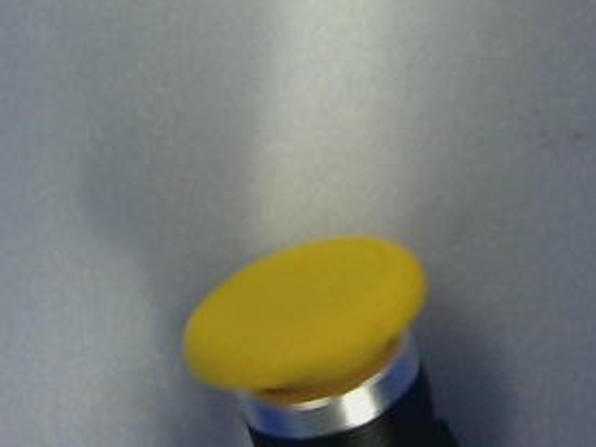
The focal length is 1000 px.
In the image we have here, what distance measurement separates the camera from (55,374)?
18.1cm

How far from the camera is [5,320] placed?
6.99 inches

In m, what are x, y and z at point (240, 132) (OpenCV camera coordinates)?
(-0.010, -0.015, 0.170)

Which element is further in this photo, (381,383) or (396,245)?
(396,245)

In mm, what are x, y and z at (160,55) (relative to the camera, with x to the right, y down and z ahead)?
(-23, -28, 165)

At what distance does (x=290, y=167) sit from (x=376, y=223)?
0.018 m

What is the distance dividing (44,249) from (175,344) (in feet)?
0.093

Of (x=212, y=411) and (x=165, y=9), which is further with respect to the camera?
(x=212, y=411)

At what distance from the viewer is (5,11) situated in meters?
0.162

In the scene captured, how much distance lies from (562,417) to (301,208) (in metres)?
0.061

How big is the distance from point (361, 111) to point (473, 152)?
2.1 centimetres

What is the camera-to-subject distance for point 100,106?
167mm

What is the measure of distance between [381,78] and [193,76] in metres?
0.032

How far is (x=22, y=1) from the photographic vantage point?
16.2cm

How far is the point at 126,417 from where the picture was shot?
0.184 m

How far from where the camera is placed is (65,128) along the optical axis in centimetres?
16.8

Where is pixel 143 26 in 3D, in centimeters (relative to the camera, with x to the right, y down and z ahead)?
(-2.6, -3.2, 16.4)

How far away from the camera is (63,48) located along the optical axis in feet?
0.539

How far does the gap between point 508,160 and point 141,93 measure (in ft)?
0.208

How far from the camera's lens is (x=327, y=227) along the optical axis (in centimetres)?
17.5
